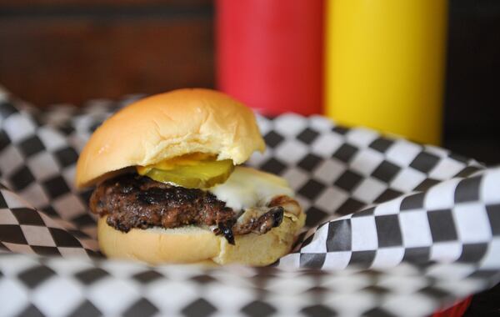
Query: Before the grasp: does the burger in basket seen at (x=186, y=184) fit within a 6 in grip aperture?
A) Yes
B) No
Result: A) Yes
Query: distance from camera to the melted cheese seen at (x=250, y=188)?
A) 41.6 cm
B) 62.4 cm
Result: A) 41.6 cm
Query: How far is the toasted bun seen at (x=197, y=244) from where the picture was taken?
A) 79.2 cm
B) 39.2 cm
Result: B) 39.2 cm
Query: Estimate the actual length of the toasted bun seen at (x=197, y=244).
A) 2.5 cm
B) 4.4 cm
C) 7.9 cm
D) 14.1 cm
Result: C) 7.9 cm
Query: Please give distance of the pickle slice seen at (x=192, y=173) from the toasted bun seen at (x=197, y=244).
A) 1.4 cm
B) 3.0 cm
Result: B) 3.0 cm
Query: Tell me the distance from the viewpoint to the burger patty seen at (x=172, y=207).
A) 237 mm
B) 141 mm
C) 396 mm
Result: C) 396 mm
